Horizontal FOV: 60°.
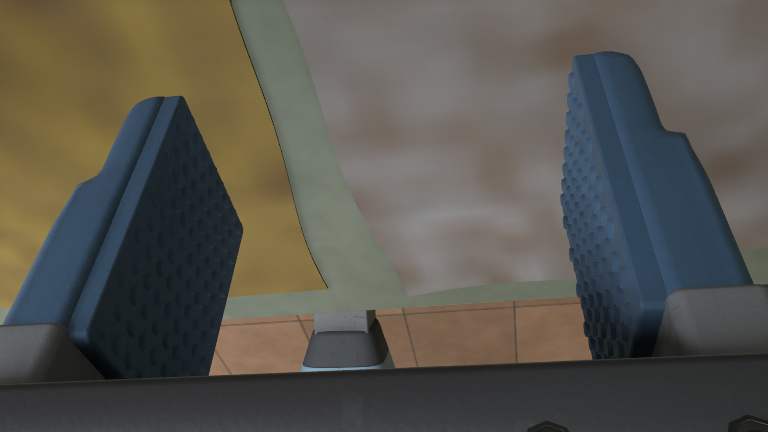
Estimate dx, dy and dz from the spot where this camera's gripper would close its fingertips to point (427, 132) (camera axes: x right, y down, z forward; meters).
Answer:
(0.020, -0.027, 0.182)

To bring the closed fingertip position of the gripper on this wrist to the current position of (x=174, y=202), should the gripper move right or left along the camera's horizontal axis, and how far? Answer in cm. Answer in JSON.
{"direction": "left", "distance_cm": 3.6}

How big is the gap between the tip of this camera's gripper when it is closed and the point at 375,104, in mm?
175

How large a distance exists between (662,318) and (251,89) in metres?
0.248

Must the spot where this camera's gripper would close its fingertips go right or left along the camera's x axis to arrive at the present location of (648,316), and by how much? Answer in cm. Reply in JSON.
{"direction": "right", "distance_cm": 3.1}

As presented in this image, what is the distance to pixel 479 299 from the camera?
41.3 cm

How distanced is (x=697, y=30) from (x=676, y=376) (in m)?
0.246

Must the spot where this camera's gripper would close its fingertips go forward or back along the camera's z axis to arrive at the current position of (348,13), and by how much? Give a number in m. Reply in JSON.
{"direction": "forward", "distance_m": 0.138}

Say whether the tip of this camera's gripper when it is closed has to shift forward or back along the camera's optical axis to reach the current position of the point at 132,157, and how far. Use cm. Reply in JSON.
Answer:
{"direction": "back", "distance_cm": 2.1}

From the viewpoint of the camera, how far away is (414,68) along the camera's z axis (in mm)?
287

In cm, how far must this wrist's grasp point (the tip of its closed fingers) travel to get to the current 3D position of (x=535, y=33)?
16.7

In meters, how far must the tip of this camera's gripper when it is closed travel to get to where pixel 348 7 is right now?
0.154

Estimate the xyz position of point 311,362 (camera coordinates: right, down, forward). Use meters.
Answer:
(-0.090, 0.182, 0.823)

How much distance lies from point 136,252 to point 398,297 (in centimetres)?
32.0

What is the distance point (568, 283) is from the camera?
15.64 inches

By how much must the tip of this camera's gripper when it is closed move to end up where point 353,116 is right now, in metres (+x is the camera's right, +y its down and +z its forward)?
(-0.014, -0.034, 0.177)

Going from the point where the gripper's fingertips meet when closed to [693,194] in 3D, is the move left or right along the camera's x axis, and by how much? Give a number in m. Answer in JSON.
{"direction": "right", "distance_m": 0.040}

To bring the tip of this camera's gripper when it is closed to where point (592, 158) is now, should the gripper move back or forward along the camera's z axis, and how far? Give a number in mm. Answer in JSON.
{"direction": "back", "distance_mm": 30}

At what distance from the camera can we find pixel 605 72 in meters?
0.107

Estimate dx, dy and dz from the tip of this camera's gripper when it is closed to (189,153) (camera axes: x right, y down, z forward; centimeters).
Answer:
(-3.6, 0.1, -0.9)
